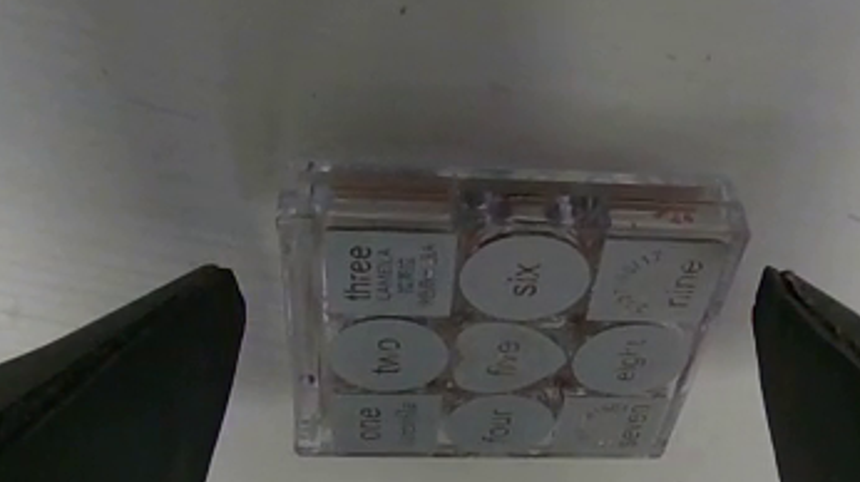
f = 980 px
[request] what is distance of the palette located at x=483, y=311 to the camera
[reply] 0.16 m.
